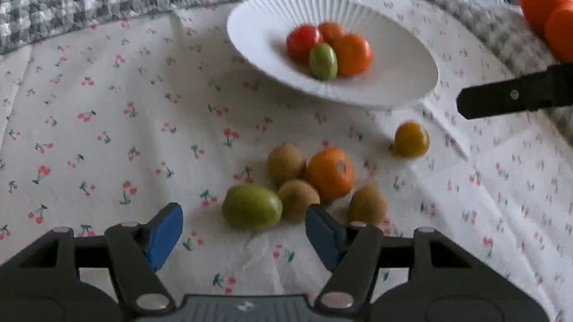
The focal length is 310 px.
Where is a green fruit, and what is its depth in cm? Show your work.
Position in the image: (252, 207)
Edge pixels: (223, 202), (281, 213)
Size in pixels = √((281 − 223)² + (213 − 202)²) = 59 px
Physical size ≈ 3.4 cm
Distance from the camera = focal length × physical size ÷ size in pixels = 310 × 3.4 ÷ 59 = 17.9 cm
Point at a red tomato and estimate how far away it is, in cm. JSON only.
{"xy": [306, 36], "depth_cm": 28.0}
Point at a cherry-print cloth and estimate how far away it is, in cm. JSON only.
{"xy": [95, 127], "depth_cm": 23.5}
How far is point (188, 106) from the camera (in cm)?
25.1
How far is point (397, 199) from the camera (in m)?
0.202
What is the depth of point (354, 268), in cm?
7.1
